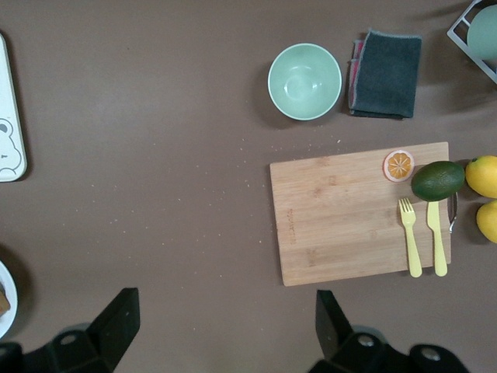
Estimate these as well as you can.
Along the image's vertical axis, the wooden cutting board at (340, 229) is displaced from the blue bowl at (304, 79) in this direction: down.
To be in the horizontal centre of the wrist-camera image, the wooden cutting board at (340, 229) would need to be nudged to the left.
